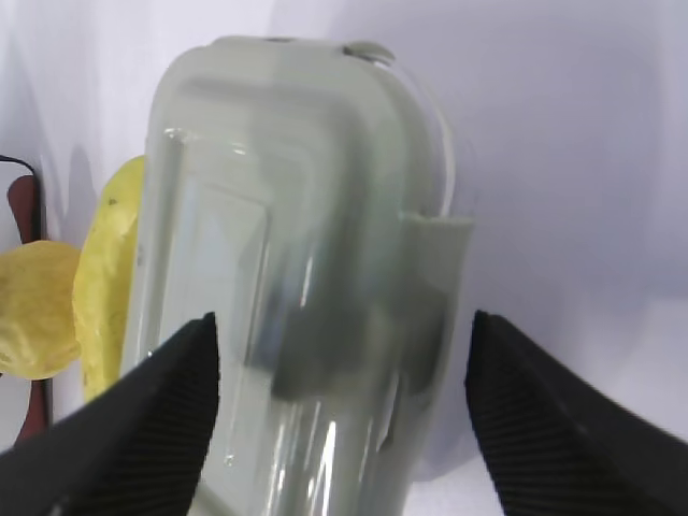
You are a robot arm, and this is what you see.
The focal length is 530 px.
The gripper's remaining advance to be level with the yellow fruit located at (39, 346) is 12.9 cm.
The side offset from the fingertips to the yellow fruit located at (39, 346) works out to 15.2 cm to the left.
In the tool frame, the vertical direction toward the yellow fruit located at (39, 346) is down.
